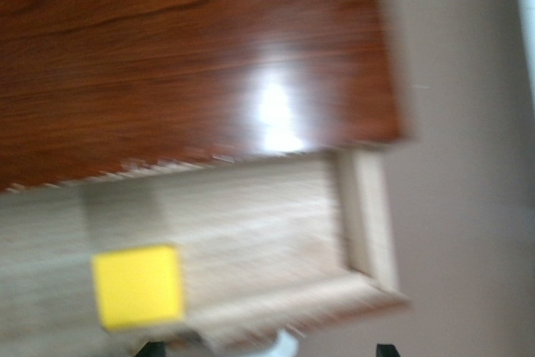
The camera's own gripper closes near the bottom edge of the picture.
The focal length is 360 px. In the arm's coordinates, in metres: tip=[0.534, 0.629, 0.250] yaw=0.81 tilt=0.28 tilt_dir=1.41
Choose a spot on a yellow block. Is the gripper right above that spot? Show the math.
Yellow block: at (139, 286)
Where the gripper would land: (245, 302)
Gap right in the image ≈ -0.080 m
Gap up in the image ≈ 0.018 m
Image right, in the arm's axes = (cos(yaw), sin(yaw)) = (cos(0.81), sin(0.81)) = (0.689, 0.724)
Image up, in the arm's axes = (-sin(yaw), cos(yaw)) = (-0.724, 0.689)
Move = gap right · image right + gap up · image up = -0.080 · (0.689, 0.724) + 0.018 · (-0.724, 0.689) = (-0.068, -0.046) m
Goal = tip + move = (0.534, 0.629) + (-0.068, -0.046) = (0.466, 0.583) m
Length of the move = √((-0.068)² + (-0.046)²) = 0.082 m
Lined up (within 0.02 m)? 0.082 ≥ 0.02, so no
